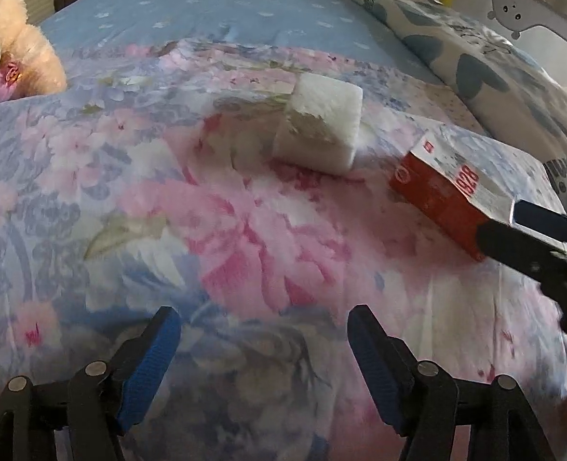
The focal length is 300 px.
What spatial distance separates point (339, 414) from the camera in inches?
4.21

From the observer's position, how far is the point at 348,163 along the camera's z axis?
169 mm

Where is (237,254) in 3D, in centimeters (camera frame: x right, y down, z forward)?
(-2.2, 1.1, 14.2)

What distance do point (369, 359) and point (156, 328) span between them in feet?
0.246

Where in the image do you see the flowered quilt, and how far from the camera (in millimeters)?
(92, 216), 138 millimeters

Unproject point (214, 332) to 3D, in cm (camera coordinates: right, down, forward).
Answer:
(-2.9, 4.3, 11.9)

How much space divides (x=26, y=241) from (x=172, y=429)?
0.416ft

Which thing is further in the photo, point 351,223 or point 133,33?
point 133,33

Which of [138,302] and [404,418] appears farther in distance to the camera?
[138,302]

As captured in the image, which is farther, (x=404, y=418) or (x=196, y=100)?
(x=196, y=100)

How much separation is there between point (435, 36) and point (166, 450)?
0.894 metres

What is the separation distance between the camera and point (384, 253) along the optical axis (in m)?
0.157

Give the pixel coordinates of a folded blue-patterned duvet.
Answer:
(492, 61)

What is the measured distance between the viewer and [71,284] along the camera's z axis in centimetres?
11.5

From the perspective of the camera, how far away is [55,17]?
537 millimetres

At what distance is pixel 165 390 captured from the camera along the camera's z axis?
101 mm

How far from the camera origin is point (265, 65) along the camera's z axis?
399mm

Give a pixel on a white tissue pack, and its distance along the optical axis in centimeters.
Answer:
(321, 129), 16.3 centimeters

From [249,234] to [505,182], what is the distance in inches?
9.97

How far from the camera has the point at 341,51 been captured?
52.4cm
